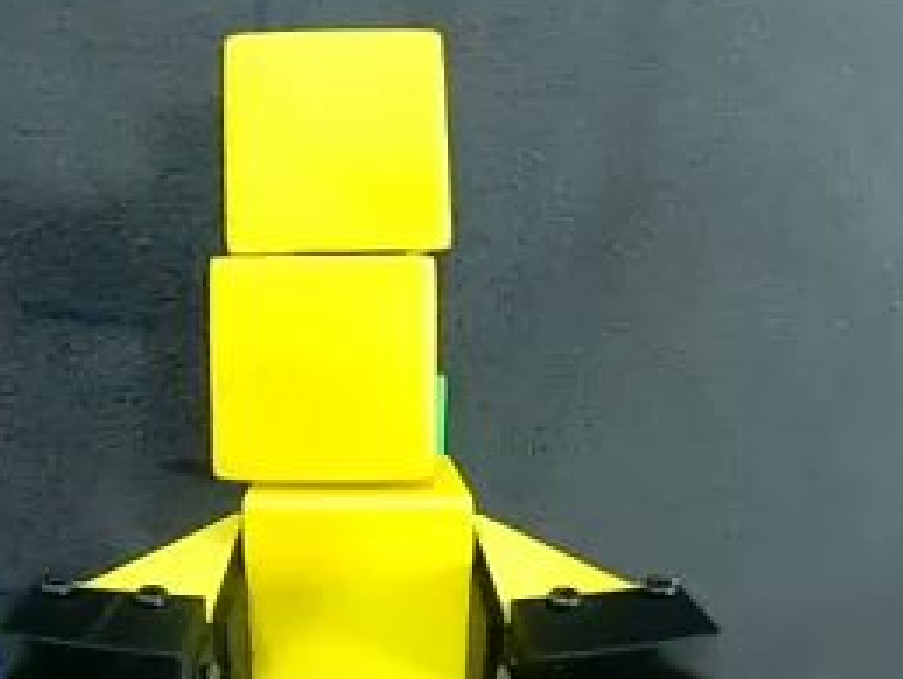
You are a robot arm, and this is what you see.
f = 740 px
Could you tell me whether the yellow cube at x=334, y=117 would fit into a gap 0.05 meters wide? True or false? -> True
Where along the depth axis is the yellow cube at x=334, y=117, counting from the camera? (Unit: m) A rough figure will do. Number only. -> 0.10
